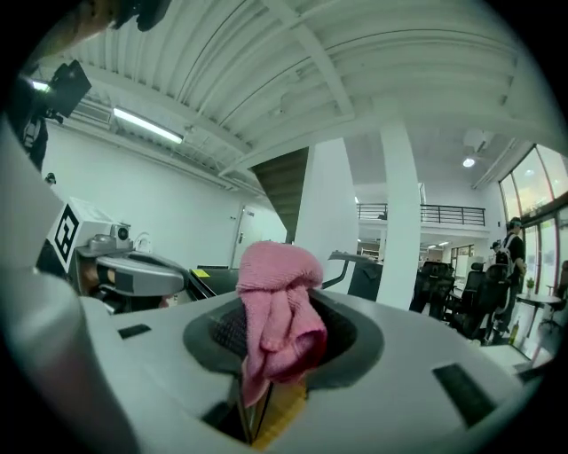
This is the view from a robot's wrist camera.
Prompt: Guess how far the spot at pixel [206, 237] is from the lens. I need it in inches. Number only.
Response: 126.9

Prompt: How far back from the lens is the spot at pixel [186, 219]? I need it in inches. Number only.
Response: 110.9

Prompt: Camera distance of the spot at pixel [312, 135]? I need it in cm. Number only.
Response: 142.7

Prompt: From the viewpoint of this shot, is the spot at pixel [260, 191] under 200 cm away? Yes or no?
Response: no

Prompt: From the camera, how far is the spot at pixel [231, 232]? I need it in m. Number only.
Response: 3.793

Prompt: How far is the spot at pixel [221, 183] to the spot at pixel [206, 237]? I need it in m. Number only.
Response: 1.440

